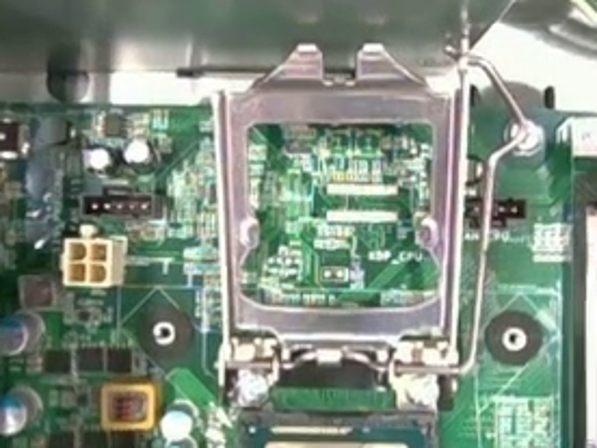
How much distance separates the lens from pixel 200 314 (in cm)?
18.6

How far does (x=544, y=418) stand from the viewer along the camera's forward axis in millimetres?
185

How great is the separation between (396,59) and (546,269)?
56mm

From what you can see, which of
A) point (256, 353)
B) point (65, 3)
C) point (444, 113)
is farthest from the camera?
point (256, 353)

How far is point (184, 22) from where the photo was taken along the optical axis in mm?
149

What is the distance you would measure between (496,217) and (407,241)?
1.9 cm

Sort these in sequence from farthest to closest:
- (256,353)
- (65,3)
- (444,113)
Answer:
(256,353) > (444,113) > (65,3)

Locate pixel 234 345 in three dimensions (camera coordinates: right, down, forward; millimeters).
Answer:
(-14, 26, 182)

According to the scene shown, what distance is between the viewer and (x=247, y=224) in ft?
0.57

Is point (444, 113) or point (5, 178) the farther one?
point (5, 178)

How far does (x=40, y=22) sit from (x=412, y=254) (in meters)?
0.09

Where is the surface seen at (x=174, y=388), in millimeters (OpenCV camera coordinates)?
(-27, 36, 186)

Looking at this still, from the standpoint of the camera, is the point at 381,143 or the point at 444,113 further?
the point at 381,143

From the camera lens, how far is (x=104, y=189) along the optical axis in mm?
186

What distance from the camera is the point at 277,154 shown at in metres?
0.19

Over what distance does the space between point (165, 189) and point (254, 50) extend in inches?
1.47

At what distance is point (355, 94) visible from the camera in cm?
16.2

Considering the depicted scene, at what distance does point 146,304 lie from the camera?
186 millimetres

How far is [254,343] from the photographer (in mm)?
182

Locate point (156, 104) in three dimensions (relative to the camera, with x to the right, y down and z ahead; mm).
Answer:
(-31, -26, 186)

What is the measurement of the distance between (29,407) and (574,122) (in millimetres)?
133

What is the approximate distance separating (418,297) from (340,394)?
0.03 m

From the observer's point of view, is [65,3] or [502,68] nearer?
[65,3]
